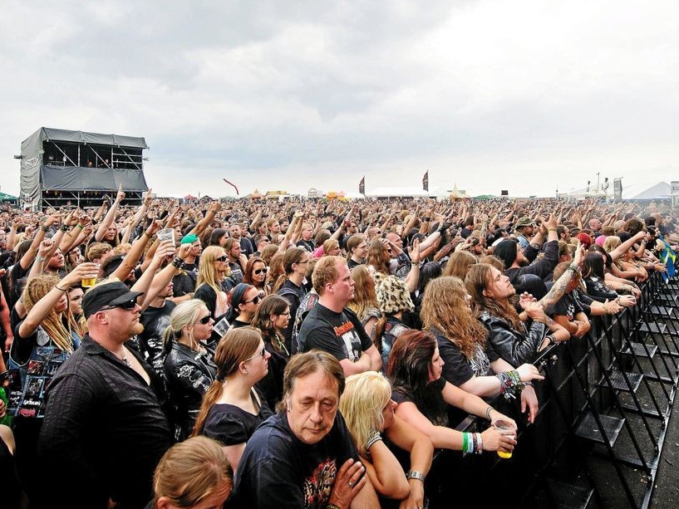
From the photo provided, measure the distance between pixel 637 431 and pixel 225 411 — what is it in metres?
4.74

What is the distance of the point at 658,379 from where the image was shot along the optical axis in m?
5.64

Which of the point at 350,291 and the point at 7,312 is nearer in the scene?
the point at 350,291

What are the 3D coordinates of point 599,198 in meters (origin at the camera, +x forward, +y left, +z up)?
(41.94, -24.73, 5.36)

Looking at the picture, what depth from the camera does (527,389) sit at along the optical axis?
3.08m

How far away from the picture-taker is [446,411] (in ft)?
9.50

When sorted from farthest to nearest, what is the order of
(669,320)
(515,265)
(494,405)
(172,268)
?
(669,320)
(515,265)
(172,268)
(494,405)

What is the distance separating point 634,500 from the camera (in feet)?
11.8

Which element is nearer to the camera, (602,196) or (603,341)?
(603,341)

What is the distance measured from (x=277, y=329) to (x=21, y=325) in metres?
1.63

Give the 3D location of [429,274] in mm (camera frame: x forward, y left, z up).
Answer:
(5476, -1103, -244)

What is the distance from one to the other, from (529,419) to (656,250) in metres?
8.57

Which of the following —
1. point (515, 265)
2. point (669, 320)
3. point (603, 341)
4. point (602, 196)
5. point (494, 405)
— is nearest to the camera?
point (494, 405)

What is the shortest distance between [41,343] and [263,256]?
3.70m

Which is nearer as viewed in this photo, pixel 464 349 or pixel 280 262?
pixel 464 349

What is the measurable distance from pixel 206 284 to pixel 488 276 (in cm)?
278

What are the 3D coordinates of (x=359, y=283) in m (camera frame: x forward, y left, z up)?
(4.09, -0.19, -0.26)

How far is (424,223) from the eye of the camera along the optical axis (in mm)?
10566

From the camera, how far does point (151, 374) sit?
2.95 meters

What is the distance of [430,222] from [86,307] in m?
9.38

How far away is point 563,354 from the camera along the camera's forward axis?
4.02 metres

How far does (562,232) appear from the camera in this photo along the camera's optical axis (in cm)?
899

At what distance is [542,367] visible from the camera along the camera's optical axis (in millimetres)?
3450
